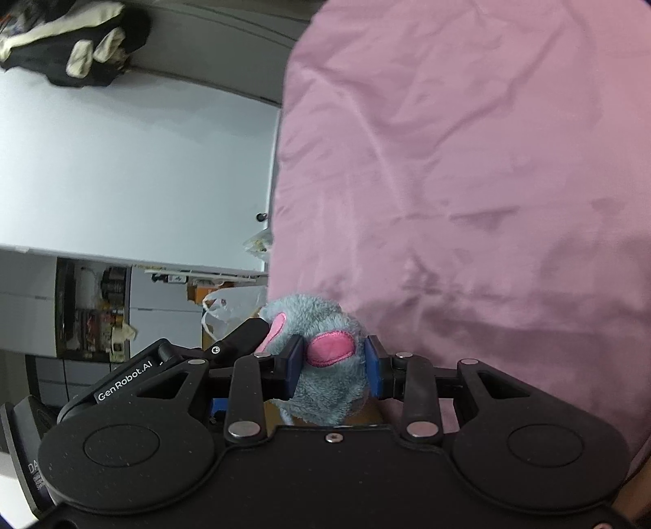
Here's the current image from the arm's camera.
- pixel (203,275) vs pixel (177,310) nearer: pixel (203,275)
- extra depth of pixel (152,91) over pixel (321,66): 67.8 centimetres
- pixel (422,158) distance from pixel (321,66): 25.7 centimetres
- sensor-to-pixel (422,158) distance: 23.3 centimetres
